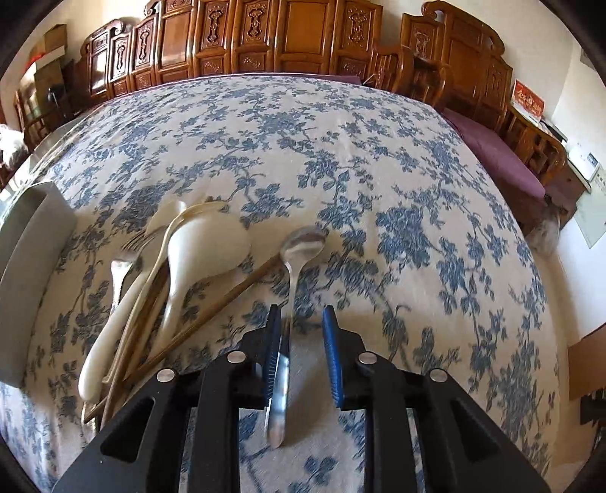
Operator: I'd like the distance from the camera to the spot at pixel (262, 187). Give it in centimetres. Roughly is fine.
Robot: roughly 19 centimetres
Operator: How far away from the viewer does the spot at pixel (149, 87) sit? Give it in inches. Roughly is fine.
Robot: roughly 35 inches
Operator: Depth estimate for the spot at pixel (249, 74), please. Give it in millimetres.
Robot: roughly 818 millimetres
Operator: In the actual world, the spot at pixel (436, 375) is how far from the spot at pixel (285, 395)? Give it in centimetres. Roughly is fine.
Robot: roughly 7 centimetres
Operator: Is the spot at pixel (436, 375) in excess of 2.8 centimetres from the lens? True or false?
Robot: true
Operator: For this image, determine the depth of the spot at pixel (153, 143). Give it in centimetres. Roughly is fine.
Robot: roughly 24 centimetres
